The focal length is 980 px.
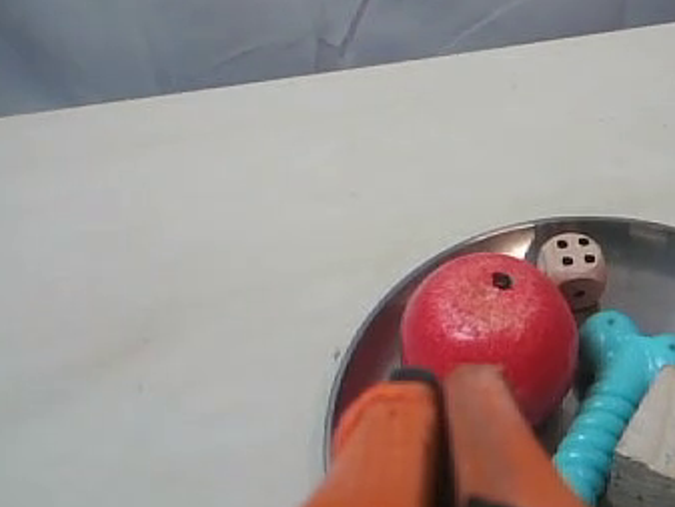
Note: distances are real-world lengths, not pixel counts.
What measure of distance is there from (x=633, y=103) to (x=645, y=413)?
29.2cm

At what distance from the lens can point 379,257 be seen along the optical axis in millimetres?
554

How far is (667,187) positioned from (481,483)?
20.74 inches

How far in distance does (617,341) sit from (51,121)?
0.396 metres

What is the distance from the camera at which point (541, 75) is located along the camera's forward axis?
668 millimetres

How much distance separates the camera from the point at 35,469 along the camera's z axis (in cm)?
47.6

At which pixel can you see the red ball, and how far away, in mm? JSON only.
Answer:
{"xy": [489, 321], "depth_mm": 424}

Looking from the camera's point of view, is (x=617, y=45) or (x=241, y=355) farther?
(x=617, y=45)

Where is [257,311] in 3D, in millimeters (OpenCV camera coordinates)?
(-42, 30, 532)

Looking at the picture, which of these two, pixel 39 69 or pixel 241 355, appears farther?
pixel 39 69

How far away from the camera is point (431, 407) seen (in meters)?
0.104

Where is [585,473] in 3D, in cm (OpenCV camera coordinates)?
(10.6, 9.4, 42.1)

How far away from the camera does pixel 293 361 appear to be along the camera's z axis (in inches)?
19.96

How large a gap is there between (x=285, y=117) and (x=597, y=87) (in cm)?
21.3

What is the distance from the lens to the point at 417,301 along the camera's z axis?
1.475 feet

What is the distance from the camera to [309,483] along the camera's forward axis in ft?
1.502

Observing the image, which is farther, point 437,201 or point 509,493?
point 437,201

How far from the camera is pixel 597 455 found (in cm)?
42.6
